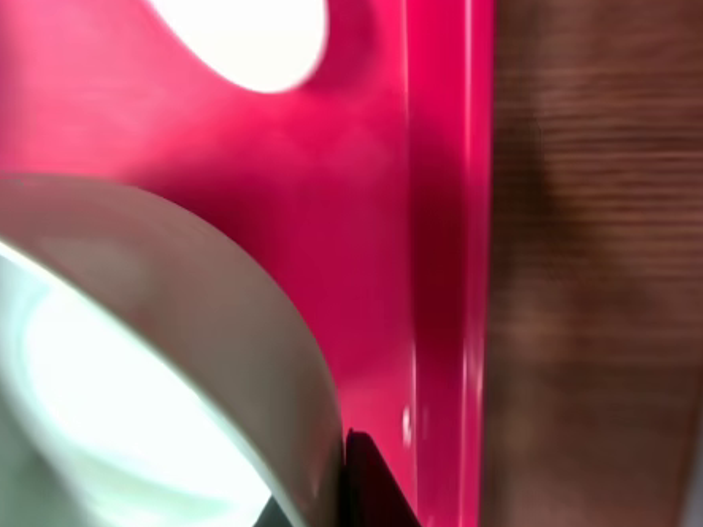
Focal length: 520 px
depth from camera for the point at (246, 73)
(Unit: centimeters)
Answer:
Maybe 11.0 centimeters.
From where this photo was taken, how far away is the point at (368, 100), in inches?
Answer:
Estimated at 4.5 inches.
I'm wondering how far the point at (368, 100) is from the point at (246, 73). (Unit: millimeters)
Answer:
About 27 millimeters, straight-line.
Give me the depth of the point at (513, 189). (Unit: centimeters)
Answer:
About 11.8 centimeters from the camera.
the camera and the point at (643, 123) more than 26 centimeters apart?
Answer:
no
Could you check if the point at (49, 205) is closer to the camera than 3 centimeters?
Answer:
no
